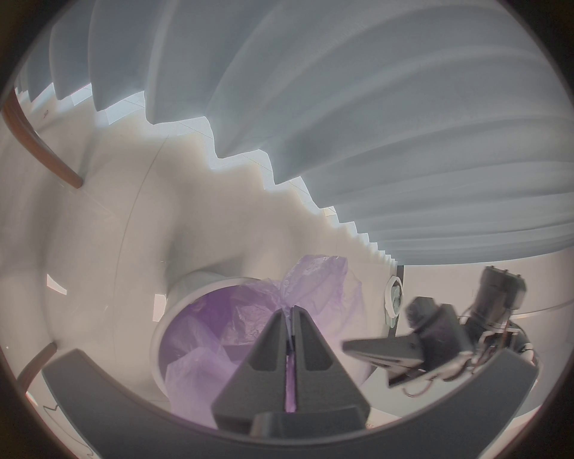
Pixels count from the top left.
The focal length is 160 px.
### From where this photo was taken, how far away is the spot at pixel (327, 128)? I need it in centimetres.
Depth: 34 cm.

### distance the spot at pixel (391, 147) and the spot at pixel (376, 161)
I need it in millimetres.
63 mm or so.

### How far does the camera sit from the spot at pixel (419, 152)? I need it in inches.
It's 12 in away.

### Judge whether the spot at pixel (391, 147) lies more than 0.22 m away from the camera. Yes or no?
Yes.

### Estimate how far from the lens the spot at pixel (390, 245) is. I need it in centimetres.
Close to 99 cm.

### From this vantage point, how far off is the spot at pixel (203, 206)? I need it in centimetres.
38 cm or so.

